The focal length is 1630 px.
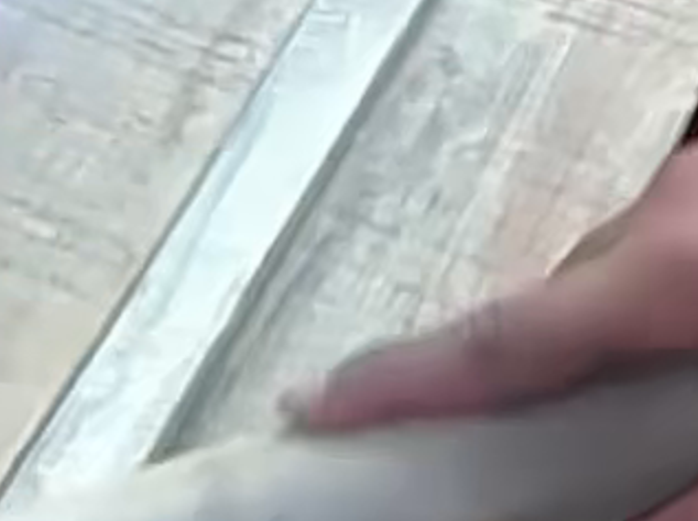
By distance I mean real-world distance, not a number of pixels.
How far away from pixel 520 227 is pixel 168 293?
0.10 meters

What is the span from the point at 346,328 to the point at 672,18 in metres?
0.14

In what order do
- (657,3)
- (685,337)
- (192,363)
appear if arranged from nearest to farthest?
(685,337) < (192,363) < (657,3)

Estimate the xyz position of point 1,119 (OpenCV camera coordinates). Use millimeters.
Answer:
(-99, -41, 476)

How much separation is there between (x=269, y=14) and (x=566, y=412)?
192 mm

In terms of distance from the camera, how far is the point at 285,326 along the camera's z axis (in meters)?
0.44

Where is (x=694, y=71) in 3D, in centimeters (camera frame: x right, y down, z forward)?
(10.1, -5.5, 46.8)

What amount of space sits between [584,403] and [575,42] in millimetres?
166

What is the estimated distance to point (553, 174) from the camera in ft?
1.49

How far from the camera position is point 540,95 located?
1.542 ft

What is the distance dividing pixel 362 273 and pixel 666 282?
138mm

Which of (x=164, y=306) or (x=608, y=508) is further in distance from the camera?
(x=164, y=306)

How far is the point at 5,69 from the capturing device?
19.11 inches

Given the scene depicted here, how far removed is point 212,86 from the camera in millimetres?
475

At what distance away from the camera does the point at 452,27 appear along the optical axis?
480mm

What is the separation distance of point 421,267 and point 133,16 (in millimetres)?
121

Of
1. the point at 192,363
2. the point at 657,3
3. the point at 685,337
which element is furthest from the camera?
the point at 657,3

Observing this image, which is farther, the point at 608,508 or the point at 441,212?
the point at 441,212

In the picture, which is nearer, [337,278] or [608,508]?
[608,508]

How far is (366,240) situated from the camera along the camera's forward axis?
1.476 feet

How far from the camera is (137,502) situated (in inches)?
13.58

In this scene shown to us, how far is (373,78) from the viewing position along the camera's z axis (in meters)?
0.47

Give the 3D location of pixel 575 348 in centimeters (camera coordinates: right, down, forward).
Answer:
(4.6, 1.8, 33.2)
